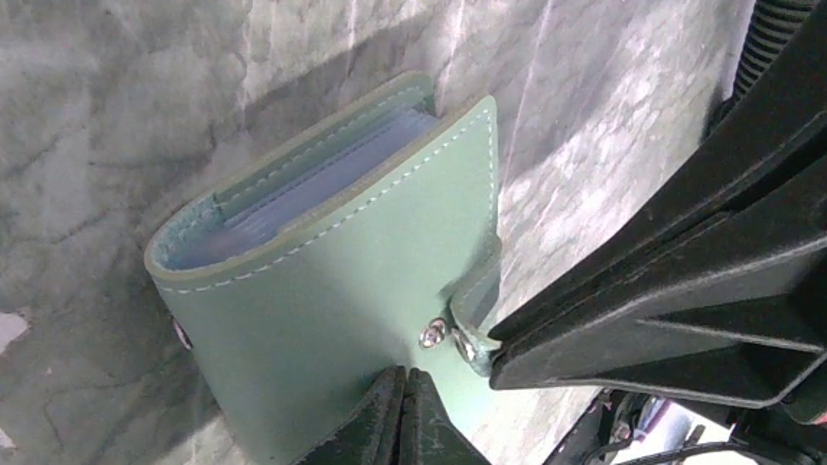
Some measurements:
<question>The card holder at [312, 260] is on the left or the right of the end effector?</question>
<answer>left</answer>
<question>What's the z-distance of the card holder at [312, 260] from the camera? In cm, please.</question>
<answer>11.0</answer>
